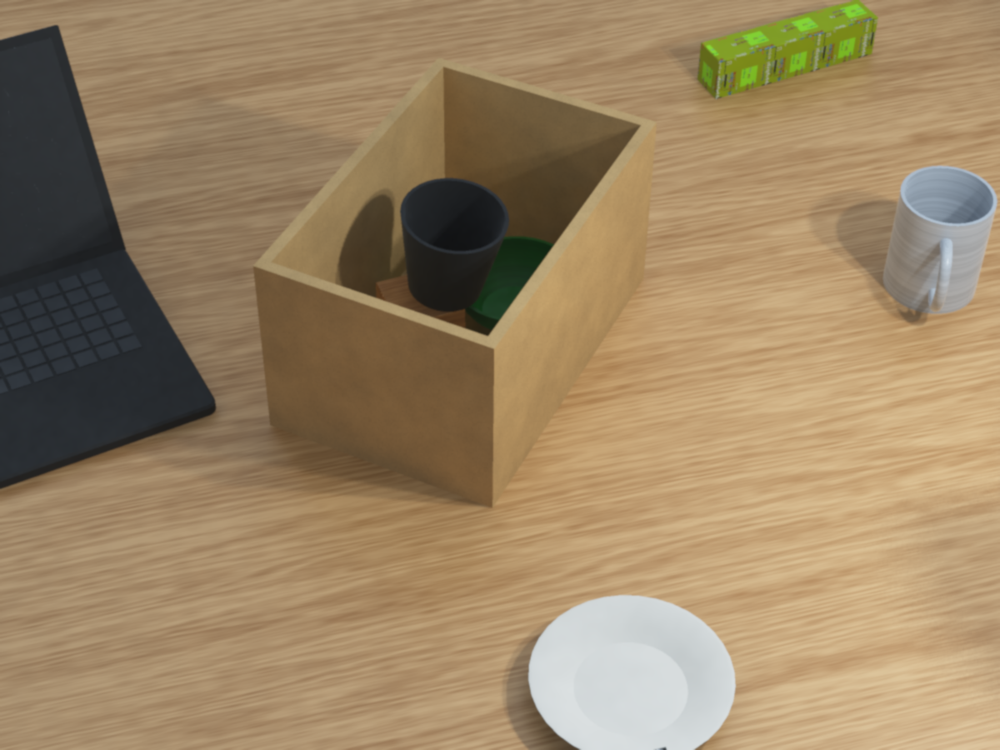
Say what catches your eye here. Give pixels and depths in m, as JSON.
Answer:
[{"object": "cup", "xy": [452, 228], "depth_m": 1.554}, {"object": "mug", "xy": [936, 249], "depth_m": 1.584}]

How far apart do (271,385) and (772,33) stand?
668 millimetres

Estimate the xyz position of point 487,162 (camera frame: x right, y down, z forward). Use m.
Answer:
(-0.010, -0.184, 1.642)

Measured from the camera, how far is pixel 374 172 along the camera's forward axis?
5.035ft

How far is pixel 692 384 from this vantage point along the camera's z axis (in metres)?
1.567

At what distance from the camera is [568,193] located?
162.3 cm

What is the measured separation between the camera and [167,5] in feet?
6.429

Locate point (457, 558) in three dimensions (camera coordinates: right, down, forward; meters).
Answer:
(-0.032, 0.139, 1.430)

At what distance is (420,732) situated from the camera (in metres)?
1.317

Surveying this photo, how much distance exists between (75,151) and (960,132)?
0.829m

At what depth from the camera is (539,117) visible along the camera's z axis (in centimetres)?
158.3

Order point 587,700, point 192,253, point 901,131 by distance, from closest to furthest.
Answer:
point 587,700
point 192,253
point 901,131

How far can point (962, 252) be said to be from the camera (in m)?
1.586

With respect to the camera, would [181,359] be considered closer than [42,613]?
No

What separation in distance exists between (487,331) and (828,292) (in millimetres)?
302

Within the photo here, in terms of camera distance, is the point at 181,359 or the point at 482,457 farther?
the point at 181,359

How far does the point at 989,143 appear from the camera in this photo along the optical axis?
180.5 centimetres

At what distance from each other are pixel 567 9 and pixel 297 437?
2.159 feet
